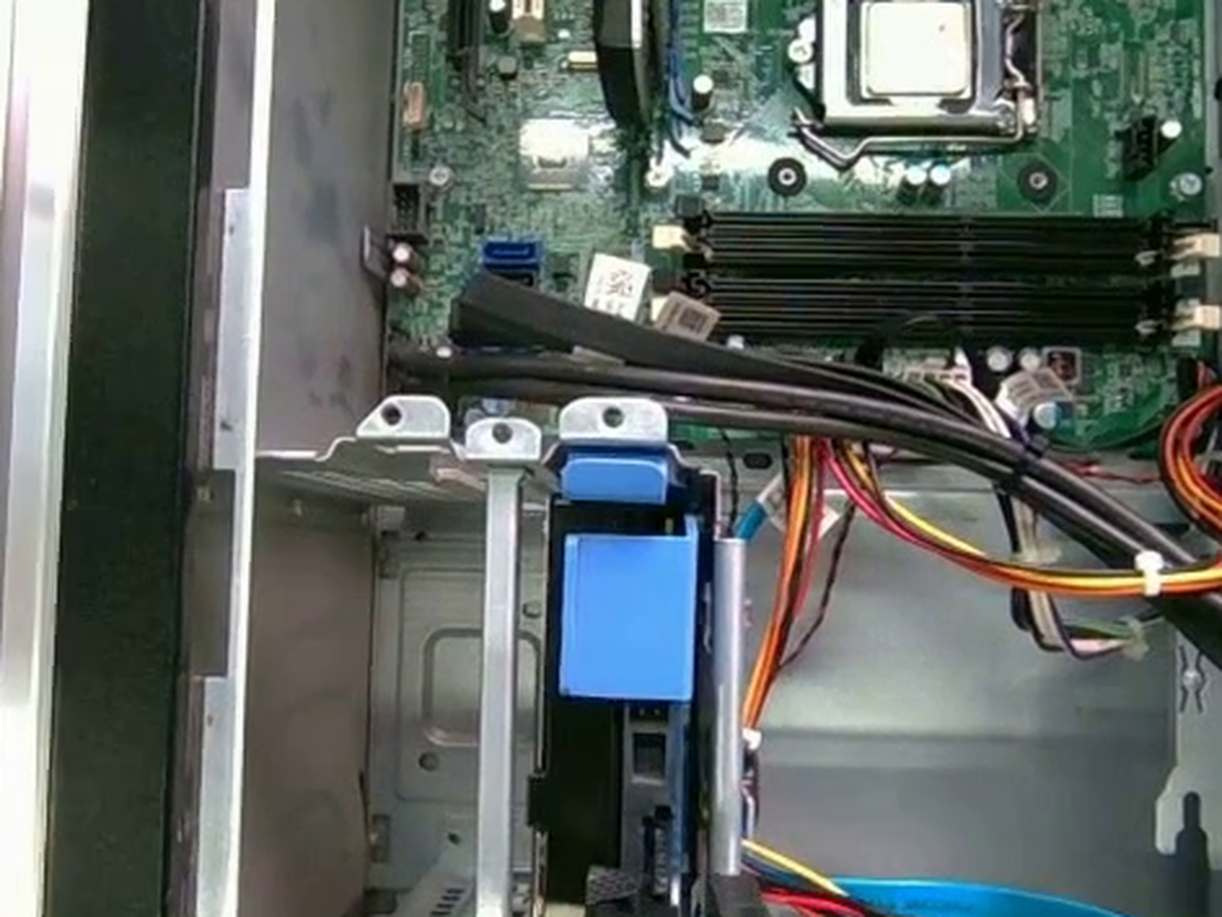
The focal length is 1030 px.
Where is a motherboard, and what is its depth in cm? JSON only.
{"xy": [884, 123], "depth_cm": 30.3}
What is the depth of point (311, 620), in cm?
26.0
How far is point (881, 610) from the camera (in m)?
0.317
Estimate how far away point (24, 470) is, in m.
0.334
